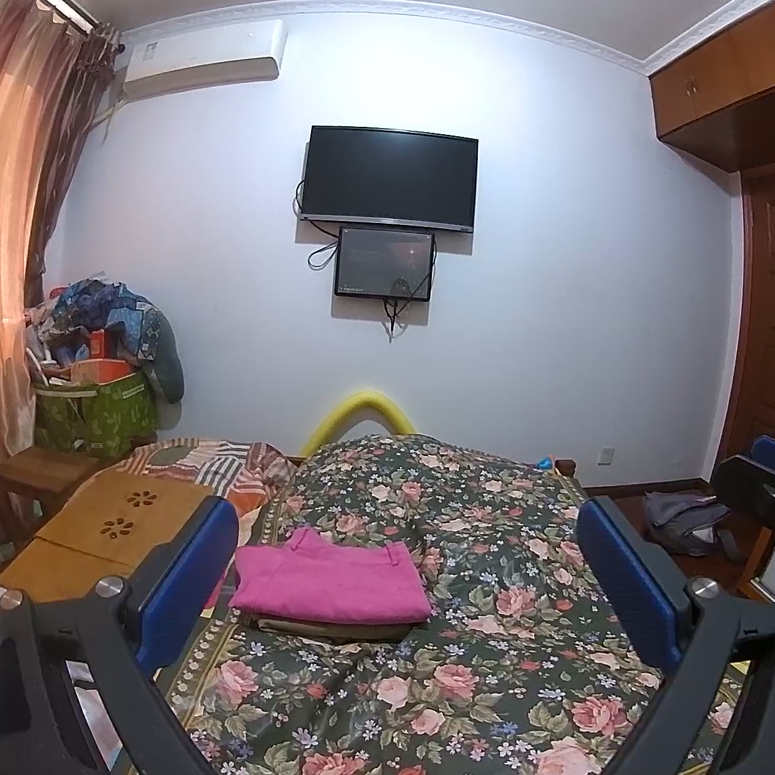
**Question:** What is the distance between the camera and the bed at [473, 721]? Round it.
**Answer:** The photo places the bed at a depth of 29 centimetres.

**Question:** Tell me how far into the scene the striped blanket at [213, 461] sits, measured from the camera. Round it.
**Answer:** The distance between the lens and the striped blanket is 110 centimetres.

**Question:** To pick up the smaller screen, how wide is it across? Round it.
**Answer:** The smaller screen measures 41 centimetres across.

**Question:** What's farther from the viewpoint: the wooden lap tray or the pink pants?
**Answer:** Between the wooden lap tray and the pink pants, the more distant from the lens is the wooden lap tray.

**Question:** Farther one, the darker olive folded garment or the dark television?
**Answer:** From the camera's viewpoint, the farther of the darker olive folded garment and the dark television is the dark television.

